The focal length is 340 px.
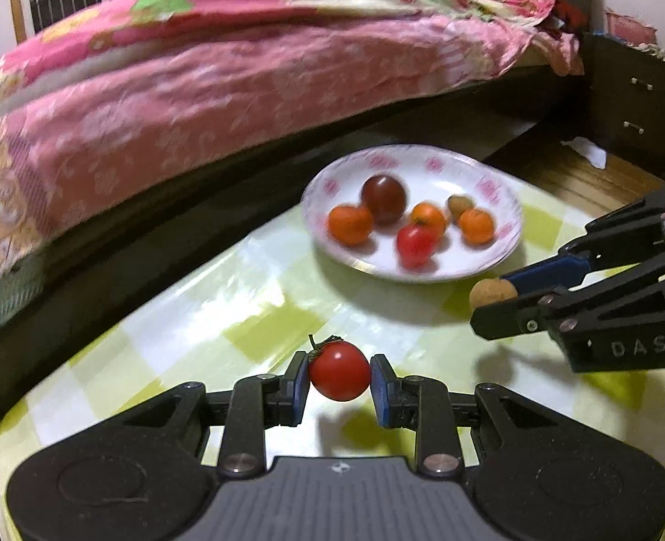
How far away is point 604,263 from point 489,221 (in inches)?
4.80

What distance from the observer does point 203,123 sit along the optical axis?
0.781 feet

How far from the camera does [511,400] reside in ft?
0.262

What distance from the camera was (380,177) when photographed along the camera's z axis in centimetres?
27.5

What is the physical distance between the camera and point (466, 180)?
307mm

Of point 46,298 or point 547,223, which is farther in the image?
point 547,223

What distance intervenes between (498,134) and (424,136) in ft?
0.960

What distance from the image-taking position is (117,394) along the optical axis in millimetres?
189

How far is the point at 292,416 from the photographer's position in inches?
4.01

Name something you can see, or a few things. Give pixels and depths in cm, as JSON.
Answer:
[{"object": "cherry tomato", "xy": [340, 370], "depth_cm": 13.8}]

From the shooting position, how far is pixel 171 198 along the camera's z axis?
0.252 meters

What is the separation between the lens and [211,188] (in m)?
0.267

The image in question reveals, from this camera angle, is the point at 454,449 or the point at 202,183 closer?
the point at 454,449

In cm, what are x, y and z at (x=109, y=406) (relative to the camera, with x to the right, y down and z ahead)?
(-15.1, 9.0, 18.1)

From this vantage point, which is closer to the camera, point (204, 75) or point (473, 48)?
point (204, 75)

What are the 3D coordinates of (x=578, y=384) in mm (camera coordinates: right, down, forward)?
(159, 73, 170)

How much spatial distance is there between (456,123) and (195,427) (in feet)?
1.716

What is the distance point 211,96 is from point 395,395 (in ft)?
0.825
